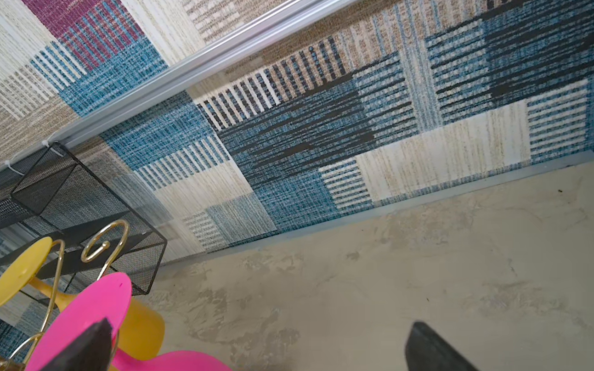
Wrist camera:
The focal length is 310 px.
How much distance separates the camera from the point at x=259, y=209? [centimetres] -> The point at x=259, y=209 appears at a camera distance of 66.6 centimetres.
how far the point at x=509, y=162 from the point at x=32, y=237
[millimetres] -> distance from the point at x=509, y=162 to the point at x=32, y=237 is roughly 1066 millimetres
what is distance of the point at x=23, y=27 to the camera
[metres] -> Along the camera's viewing axis, the point at x=23, y=27 is 0.413 metres out.
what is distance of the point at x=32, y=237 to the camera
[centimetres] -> The distance from the camera to the point at x=32, y=237 is 73.6 centimetres.
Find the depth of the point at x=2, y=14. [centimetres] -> The point at x=2, y=14 is at a depth of 40.0 centimetres.
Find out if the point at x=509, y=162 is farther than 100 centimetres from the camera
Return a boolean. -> false
